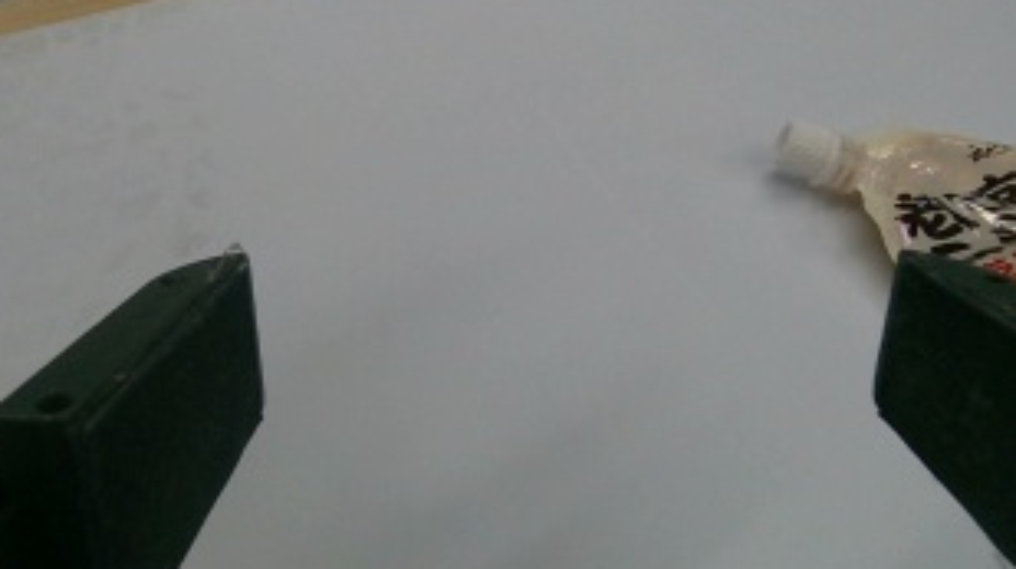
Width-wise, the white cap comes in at 0.022 m.
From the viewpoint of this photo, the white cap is 0.240 m away.
